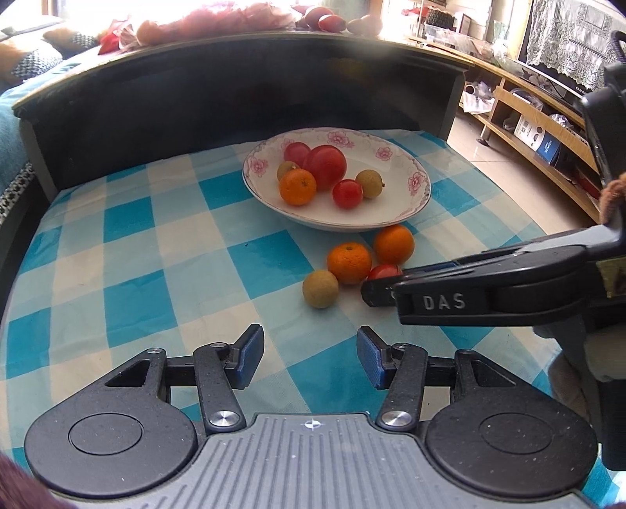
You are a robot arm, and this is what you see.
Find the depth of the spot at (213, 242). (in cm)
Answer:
23.4 cm.
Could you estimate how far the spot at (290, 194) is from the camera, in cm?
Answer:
24.5 cm.
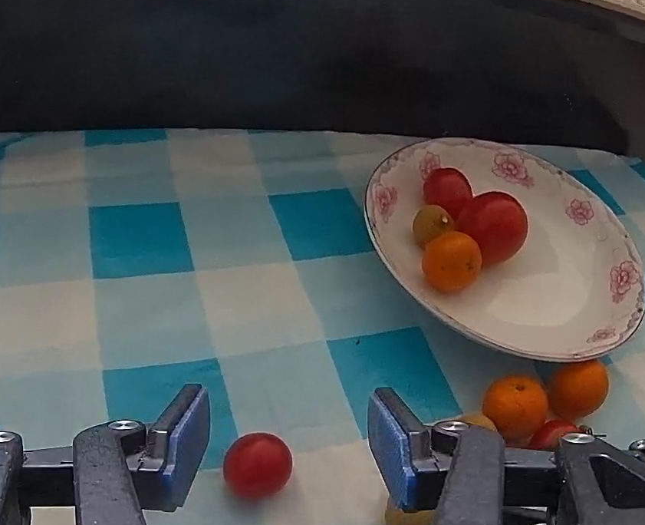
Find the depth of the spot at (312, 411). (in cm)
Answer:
25.7 cm.
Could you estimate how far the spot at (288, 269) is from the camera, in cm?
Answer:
31.5 cm.
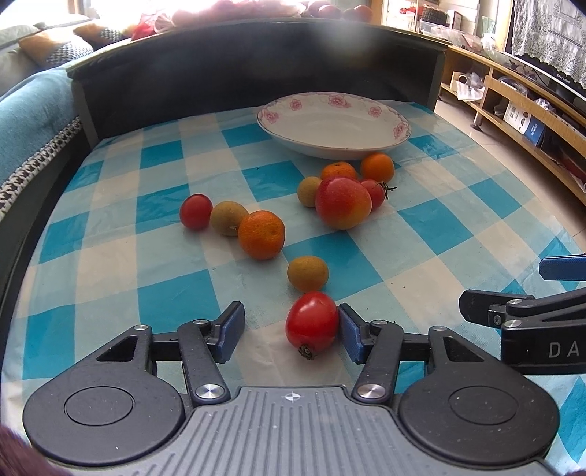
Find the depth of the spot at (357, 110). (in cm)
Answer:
34.2 cm.
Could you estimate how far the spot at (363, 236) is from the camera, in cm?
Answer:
21.2 cm.
